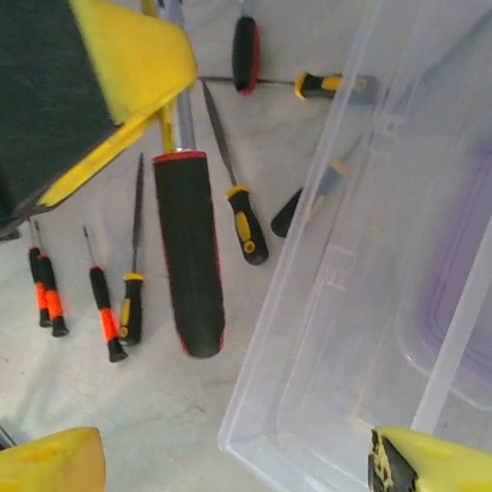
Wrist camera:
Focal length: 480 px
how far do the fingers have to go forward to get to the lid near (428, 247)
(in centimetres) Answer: 17.9 cm
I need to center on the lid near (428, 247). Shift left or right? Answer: right
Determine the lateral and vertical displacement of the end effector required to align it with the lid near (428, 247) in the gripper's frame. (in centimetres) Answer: 11.0 cm right / 3.3 cm down
